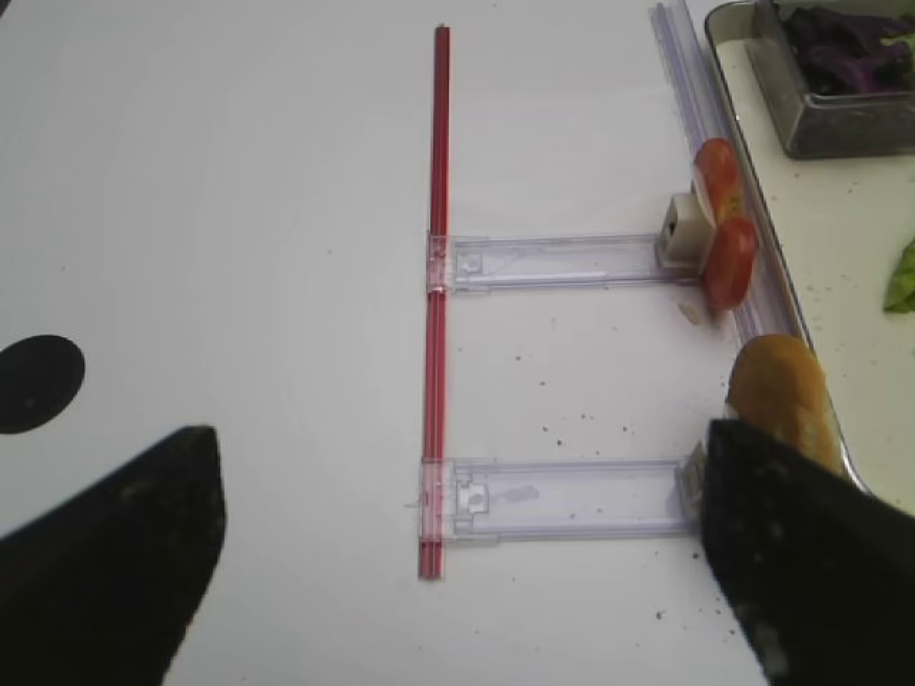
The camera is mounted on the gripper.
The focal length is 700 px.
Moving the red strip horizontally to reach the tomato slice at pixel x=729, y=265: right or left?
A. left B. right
B
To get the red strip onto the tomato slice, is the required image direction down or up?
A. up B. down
A
